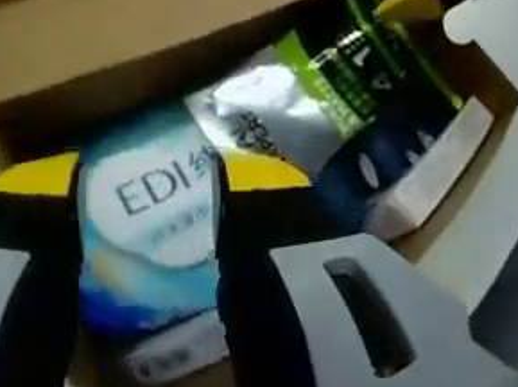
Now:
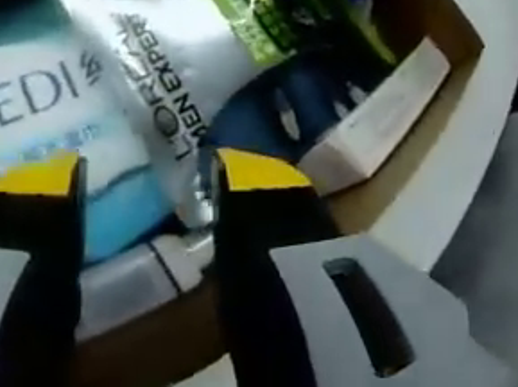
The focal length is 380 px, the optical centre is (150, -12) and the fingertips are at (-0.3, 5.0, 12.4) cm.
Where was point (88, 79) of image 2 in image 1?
[197, 173]
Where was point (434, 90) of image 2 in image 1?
[479, 142]
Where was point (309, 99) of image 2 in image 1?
[387, 155]
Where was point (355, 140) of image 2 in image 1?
[408, 197]
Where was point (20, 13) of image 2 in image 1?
[137, 122]
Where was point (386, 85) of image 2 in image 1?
[439, 143]
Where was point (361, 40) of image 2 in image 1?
[434, 89]
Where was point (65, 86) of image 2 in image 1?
[179, 180]
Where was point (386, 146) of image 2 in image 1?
[433, 199]
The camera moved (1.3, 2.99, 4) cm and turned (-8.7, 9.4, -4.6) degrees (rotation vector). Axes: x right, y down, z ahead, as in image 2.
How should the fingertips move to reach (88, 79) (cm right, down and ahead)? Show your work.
Same point in image 1: (197, 173)
Lens distortion: too large to triangulate
Depth by eye ≈ 15.2 cm
Right of the camera ≈ -2.5 cm
Down from the camera ≈ 3.8 cm
From the fingertips = (right, down, depth) − fingertips = (-2.5, 3.8, 15.2) − (-0.3, 5.0, 12.4) = (-2.2, -1.2, 2.8) cm
Would closing now pinch that exact spot? no
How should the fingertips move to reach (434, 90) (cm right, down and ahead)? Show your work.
Same point in image 1: (479, 142)
Lens distortion: too large to triangulate
Depth by eye ≈ 16.0 cm
Right of the camera ≈ 15.7 cm
Down from the camera ≈ 5.6 cm
From the fingertips = (right, down, depth) − fingertips = (15.7, 5.6, 16.0) − (-0.3, 5.0, 12.4) = (16.0, 0.6, 3.6) cm
Would closing now pinch that exact spot? no
